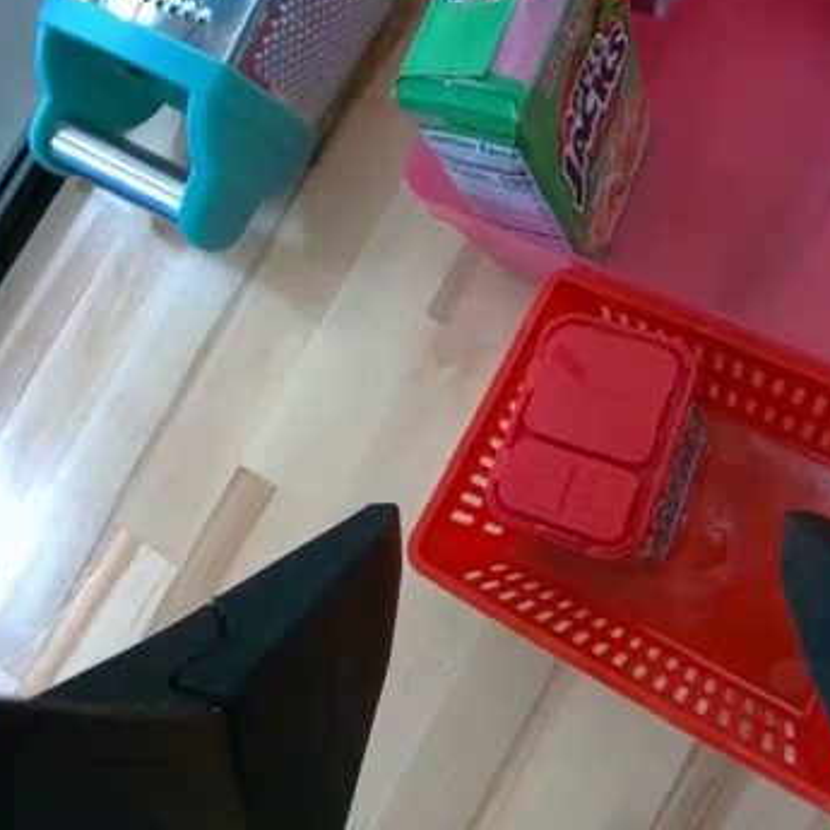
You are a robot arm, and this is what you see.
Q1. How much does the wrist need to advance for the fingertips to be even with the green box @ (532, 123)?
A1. 144 mm

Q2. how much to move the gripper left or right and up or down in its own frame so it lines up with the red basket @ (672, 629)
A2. Right 44 mm / down 117 mm

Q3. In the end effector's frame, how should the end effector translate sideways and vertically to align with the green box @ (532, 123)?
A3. Left 7 mm / up 55 mm

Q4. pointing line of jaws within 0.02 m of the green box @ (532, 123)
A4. No

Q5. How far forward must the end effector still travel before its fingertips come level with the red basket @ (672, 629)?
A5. 141 mm

